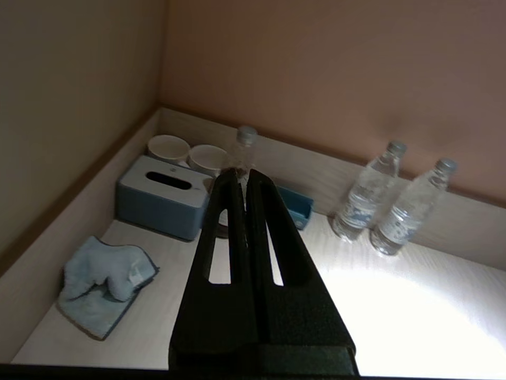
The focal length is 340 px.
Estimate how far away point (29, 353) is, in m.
0.451
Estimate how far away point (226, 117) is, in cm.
72.4
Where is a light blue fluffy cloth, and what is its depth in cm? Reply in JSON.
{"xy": [108, 271], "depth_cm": 50.4}
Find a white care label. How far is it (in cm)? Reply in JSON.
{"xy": [399, 228], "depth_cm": 69.4}
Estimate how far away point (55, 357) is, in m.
0.454
